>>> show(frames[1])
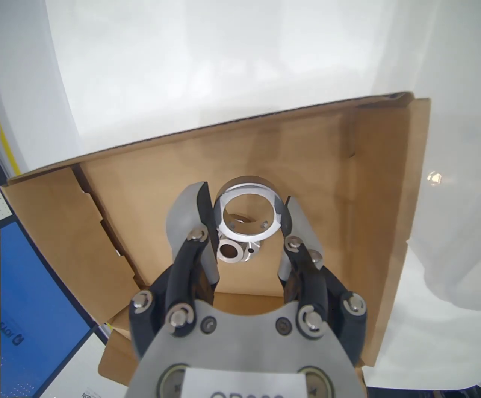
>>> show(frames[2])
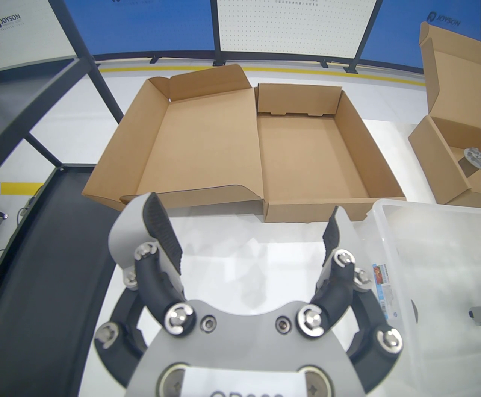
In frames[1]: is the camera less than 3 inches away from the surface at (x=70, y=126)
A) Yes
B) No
B
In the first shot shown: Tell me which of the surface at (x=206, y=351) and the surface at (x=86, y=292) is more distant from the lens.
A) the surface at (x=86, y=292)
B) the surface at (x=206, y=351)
A
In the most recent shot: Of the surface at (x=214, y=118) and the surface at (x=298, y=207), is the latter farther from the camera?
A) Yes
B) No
B
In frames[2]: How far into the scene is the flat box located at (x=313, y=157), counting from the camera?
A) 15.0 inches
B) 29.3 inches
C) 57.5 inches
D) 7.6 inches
A
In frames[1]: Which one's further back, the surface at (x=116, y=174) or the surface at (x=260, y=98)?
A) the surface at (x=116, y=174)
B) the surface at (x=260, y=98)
A
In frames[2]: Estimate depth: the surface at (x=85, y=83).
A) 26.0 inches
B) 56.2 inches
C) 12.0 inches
B
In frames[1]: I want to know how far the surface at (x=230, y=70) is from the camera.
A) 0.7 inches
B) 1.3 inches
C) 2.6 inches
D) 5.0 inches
D
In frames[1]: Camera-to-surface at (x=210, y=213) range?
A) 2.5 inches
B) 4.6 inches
B
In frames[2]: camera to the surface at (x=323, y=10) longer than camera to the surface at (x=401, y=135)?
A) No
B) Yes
B
